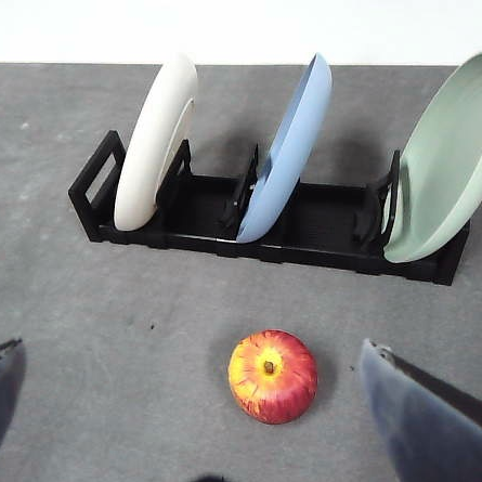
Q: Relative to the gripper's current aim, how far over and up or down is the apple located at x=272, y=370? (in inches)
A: The sideways and vertical offset from the gripper's axis to the apple located at x=272, y=370 is 2.1 inches to the right and 5.8 inches down.
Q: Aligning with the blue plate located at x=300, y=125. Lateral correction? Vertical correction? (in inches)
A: To line the gripper up with the blue plate located at x=300, y=125, it should move 3.1 inches to the right and 1.2 inches up.
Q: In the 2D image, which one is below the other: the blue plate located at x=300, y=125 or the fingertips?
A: In the 2D image, the fingertips are below the blue plate located at x=300, y=125.
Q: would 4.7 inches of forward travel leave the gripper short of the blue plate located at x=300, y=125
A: yes
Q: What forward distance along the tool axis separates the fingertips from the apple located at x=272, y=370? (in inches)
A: The approach depth from the fingertips to the apple located at x=272, y=370 is about 8.2 inches.
